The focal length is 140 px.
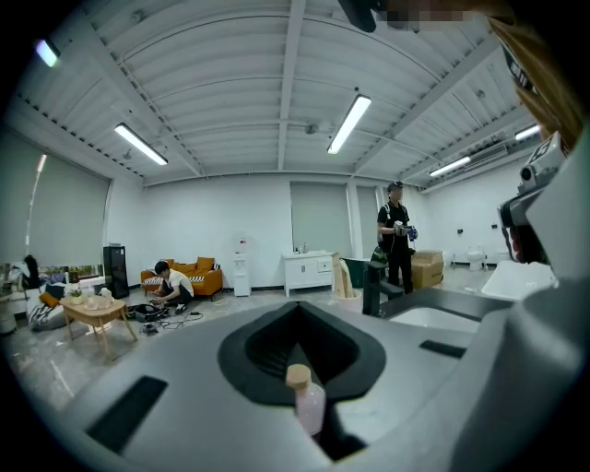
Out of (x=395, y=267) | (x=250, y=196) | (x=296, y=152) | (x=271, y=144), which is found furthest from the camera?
(x=250, y=196)

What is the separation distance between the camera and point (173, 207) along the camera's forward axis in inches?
106.08

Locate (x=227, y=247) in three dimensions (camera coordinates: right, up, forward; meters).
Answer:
(-1.487, -0.258, 2.846)

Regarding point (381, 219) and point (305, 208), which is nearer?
point (381, 219)

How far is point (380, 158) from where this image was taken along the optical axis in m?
2.71

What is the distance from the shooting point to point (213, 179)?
289.2 centimetres

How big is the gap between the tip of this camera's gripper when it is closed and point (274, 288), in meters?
3.06

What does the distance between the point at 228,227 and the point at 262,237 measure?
79.2cm

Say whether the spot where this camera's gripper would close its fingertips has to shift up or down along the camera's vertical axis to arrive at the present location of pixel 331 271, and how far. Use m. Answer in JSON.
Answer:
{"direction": "down", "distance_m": 0.651}

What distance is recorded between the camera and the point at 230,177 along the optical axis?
2953mm

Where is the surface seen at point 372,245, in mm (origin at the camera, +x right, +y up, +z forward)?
(2090, -272, 3497)

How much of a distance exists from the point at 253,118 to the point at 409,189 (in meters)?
4.81

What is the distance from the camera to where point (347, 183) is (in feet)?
11.32

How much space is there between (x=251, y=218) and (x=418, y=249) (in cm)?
494.6

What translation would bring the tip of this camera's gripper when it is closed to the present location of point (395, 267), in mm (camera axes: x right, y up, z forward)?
(1228, -344, 1375)

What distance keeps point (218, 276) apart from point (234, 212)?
141.3 cm

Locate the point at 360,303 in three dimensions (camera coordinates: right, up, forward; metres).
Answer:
(0.185, -0.194, 0.353)

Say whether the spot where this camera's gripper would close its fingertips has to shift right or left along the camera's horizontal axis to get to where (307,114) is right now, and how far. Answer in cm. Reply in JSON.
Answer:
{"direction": "right", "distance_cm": 16.3}

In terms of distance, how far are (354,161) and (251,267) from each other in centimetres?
341.7

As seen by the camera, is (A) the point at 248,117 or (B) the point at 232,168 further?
(B) the point at 232,168

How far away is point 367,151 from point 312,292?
3.18 meters

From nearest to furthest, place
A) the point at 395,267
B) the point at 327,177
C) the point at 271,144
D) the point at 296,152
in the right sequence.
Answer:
the point at 395,267, the point at 271,144, the point at 296,152, the point at 327,177

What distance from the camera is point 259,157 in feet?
8.74

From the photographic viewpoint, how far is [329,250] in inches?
131.23

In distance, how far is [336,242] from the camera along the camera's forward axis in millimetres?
3384

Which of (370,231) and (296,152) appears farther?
(370,231)

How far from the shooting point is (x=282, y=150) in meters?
2.26
